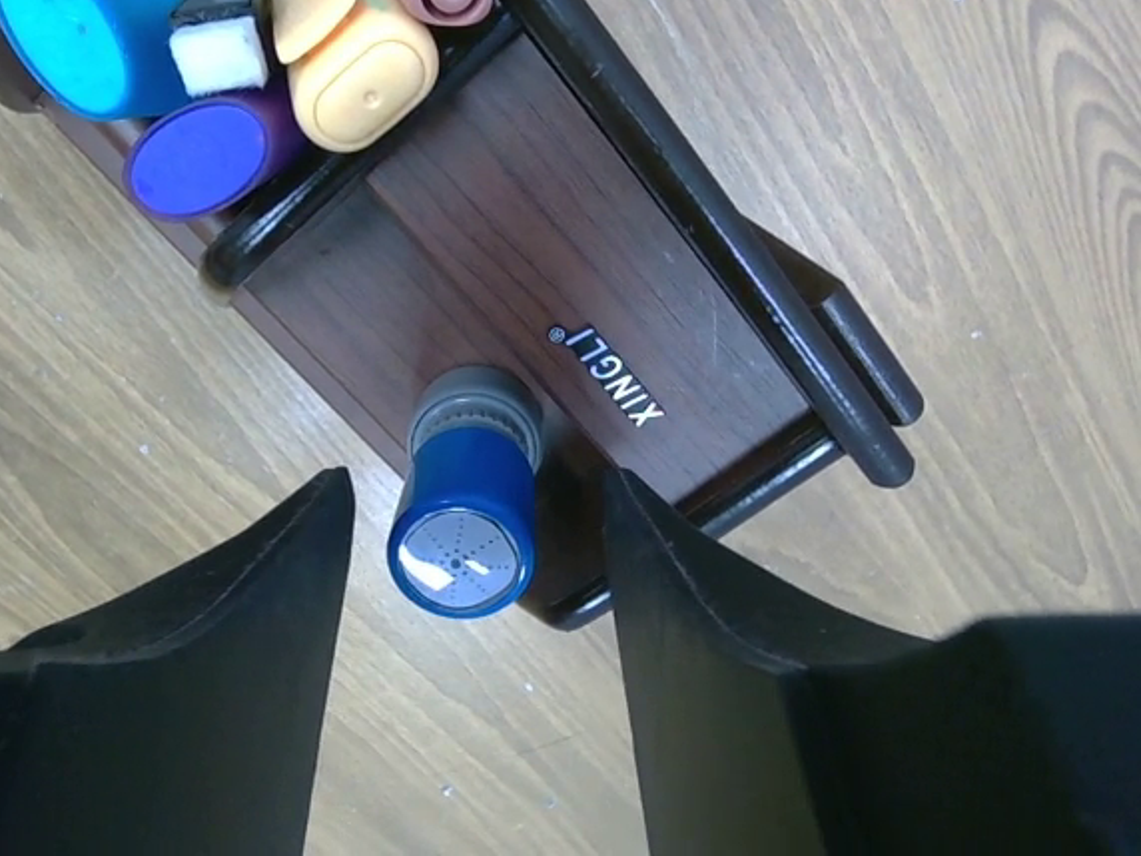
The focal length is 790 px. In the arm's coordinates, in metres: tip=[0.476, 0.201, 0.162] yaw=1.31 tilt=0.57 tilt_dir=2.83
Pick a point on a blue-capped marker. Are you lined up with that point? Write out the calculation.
Blue-capped marker: at (459, 547)
Where the gripper would land: (476, 484)
Gap right in the picture ≈ -0.002 m
Gap up in the picture ≈ -0.003 m
Picture right, in the arm's axes = (cos(yaw), sin(yaw)) = (cos(1.31), sin(1.31)) = (0.258, 0.966)
Picture up, in the arm's axes = (-sin(yaw), cos(yaw)) = (-0.966, 0.258)
Move = gap right × picture right + gap up × picture up = -0.002 × (0.258, 0.966) + (-0.003) × (-0.966, 0.258) = (0.002, -0.003) m
Target = tip + move = (0.476, 0.201) + (0.002, -0.003) = (0.478, 0.198) m
Length of the move = √(0.002² + (-0.003)²) = 0.004 m
Lined up (within 0.02 m)? 0.004 < 0.02, so yes
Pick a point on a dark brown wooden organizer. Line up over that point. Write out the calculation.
Dark brown wooden organizer: at (539, 202)
Where the gripper would land: (476, 484)
Gap right in the picture ≈ 0.013 m
Gap up in the picture ≈ 0.051 m
Picture right, in the arm's axes = (cos(yaw), sin(yaw)) = (cos(1.31), sin(1.31)) = (0.258, 0.966)
Picture up, in the arm's axes = (-sin(yaw), cos(yaw)) = (-0.966, 0.258)
Move = gap right × picture right + gap up × picture up = 0.013 × (0.258, 0.966) + 0.051 × (-0.966, 0.258) = (-0.046, 0.026) m
Target = tip + move = (0.476, 0.201) + (-0.046, 0.026) = (0.430, 0.227) m
Length of the move = √((-0.046)² + 0.026²) = 0.053 m
Lined up before moving (within 0.02 m)? 0.053 ≥ 0.02, so no
